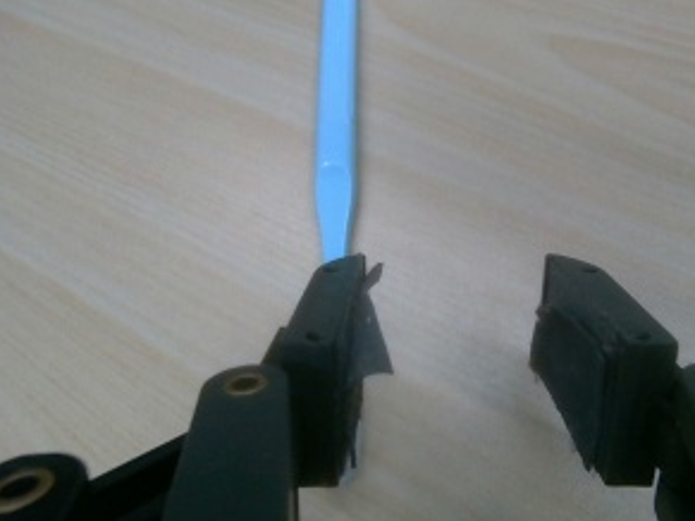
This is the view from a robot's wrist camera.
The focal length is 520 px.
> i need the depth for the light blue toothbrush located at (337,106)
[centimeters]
17
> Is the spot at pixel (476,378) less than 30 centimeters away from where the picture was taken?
Yes.
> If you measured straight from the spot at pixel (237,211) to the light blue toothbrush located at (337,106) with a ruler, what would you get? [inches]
2
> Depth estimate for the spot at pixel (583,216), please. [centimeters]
14
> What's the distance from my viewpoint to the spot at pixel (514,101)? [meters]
0.16
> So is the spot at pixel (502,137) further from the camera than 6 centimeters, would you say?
Yes.
